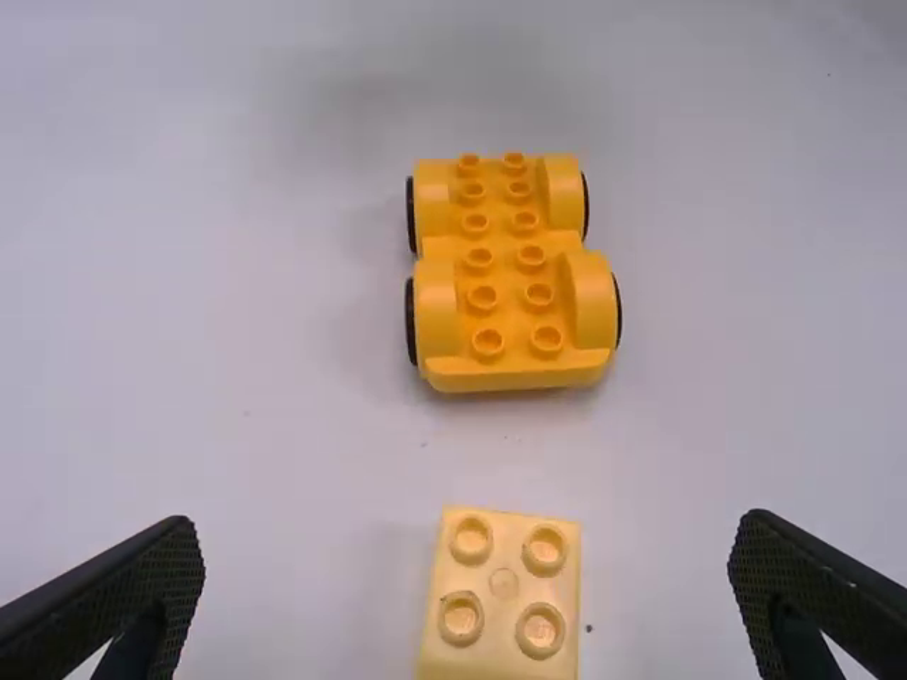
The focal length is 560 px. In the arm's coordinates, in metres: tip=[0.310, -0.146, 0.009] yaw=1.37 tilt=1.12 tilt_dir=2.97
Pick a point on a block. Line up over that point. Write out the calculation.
Block: pixel (500, 594)
Going straight down, the gripper lands at: (479, 590)
Error right in the picture ≈ 0.004 m
Error up in the picture ≈ -0.001 m
Picture right, in the arm's axes = (cos(yaw), sin(yaw)) = (cos(1.37), sin(1.37)) = (0.199, 0.980)
Picture up, in the arm's axes = (-sin(yaw), cos(yaw)) = (-0.980, 0.199)
Move = error right · picture right + error up · picture up = 0.004 · (0.199, 0.980) + (-0.001) · (-0.980, 0.199) = (0.002, 0.004) m
New position = tip + move = (0.310, -0.146) + (0.002, 0.004) = (0.312, -0.142) m
Length of the move = √(0.002² + 0.004²) = 0.004 m
Already lined up (within 0.02 m)? 0.004 < 0.02, so yes
